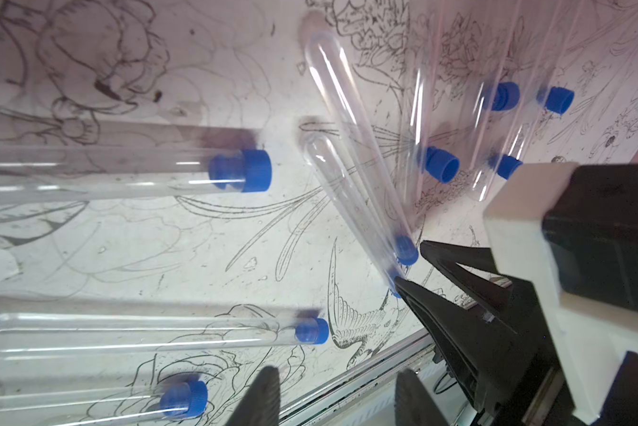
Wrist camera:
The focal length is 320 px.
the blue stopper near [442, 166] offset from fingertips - right 2.2 inches; up 1.0 inches; forward 4.1 inches
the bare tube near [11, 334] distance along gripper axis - 0.7 inches
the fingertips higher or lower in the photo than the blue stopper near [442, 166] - lower
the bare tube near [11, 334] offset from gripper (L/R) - left 4.5 inches
